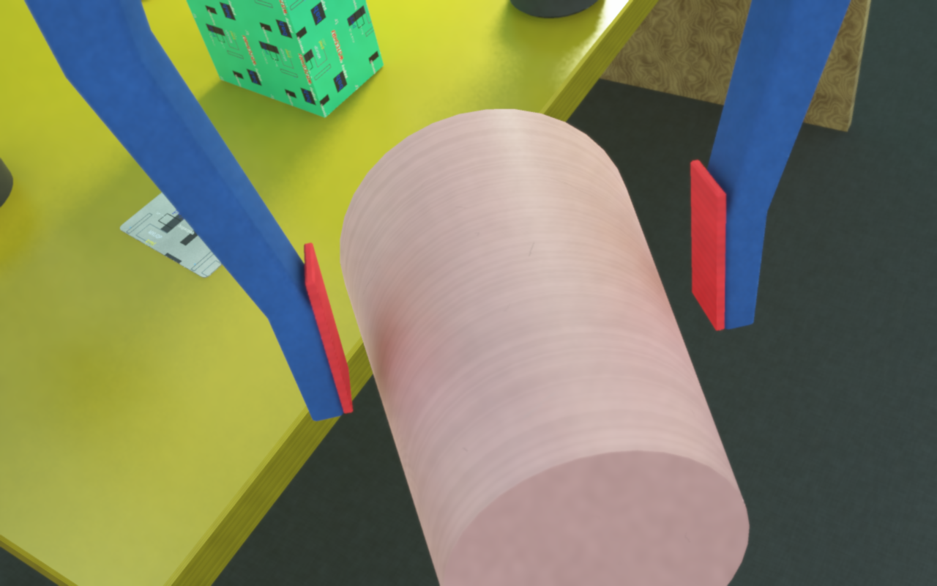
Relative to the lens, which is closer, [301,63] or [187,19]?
[301,63]

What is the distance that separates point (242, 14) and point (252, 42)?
0.071ft

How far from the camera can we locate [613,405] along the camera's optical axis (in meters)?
0.149

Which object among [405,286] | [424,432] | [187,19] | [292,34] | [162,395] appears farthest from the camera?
[187,19]

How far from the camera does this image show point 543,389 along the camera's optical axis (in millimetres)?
152

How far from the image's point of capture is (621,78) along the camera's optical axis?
1689mm

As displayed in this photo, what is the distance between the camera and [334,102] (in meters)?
0.649

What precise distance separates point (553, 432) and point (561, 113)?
513mm

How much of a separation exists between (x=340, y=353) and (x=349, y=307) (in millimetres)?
348

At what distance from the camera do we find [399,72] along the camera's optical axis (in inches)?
26.33

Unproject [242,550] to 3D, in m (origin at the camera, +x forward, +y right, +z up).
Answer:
(1.208, -0.282, -0.322)

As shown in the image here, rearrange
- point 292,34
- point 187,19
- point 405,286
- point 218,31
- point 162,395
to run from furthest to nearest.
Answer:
point 187,19 > point 218,31 > point 292,34 > point 162,395 > point 405,286

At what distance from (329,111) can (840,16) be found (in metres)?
0.523

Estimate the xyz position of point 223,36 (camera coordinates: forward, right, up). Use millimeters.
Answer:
(654, -166, 173)

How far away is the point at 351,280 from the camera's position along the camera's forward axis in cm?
21.6

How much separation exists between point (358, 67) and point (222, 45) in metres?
0.096

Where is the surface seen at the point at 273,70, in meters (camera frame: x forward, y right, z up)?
(0.645, -0.130, 0.148)

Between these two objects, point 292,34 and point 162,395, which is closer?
point 162,395

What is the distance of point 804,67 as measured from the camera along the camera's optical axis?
0.519 feet

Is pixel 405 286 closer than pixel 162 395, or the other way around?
pixel 405 286

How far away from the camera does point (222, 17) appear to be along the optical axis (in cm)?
63.7

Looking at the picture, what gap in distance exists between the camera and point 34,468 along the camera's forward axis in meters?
0.492

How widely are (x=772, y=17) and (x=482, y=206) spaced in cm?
6.3
